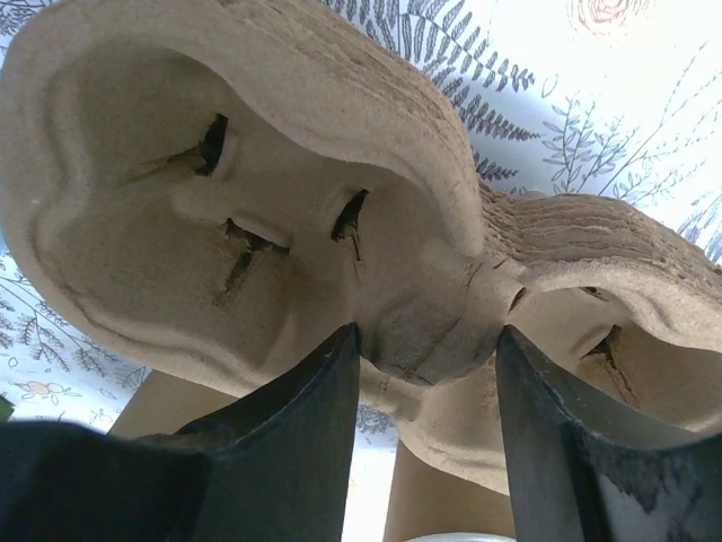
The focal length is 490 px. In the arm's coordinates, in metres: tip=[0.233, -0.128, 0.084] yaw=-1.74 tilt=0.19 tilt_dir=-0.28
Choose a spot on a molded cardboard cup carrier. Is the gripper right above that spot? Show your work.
Molded cardboard cup carrier: pixel (231, 215)
Going straight down, the gripper lands at: (429, 336)
Gap right in the picture ≈ -0.062 m
Gap up in the picture ≈ 0.026 m
Picture right, in the arm's axes = (cos(yaw), sin(yaw)) = (cos(-1.74), sin(-1.74)) = (-0.168, -0.986)
Picture up, in the arm's axes = (-sin(yaw), cos(yaw)) = (0.986, -0.168)
Move = gap right × picture right + gap up × picture up = -0.062 × (-0.168, -0.986) + 0.026 × (0.986, -0.168) = (0.036, 0.057) m
New position = tip + move = (0.233, -0.128) + (0.036, 0.057) = (0.269, -0.071) m
Length of the move = √(0.036² + 0.057²) = 0.067 m
Lined up (within 0.02 m)? 0.067 ≥ 0.02, so no
